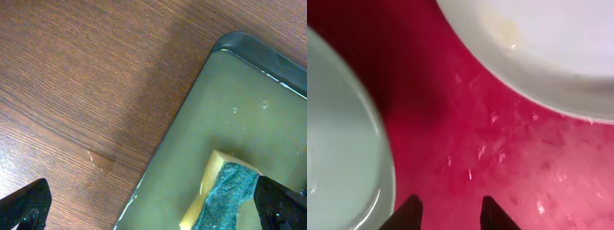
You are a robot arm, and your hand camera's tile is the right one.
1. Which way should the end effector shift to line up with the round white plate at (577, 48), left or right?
right
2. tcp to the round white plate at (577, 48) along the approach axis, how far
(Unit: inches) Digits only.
1.6
